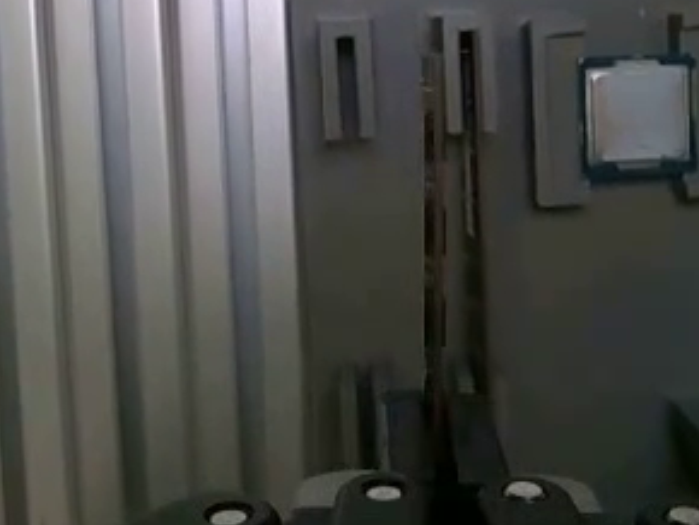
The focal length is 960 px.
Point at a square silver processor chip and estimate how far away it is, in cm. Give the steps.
Location: (637, 102)
Opposite edges: (638, 59), (638, 174)
Apparent size = 174 - 59 = 115 px
True size ≈ 3.5 cm
Depth = focal length × true size / apparent size = 960 × 3.5 / 115 = 29.2 cm
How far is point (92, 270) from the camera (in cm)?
30.7
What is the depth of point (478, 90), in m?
0.286
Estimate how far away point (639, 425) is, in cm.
30.7
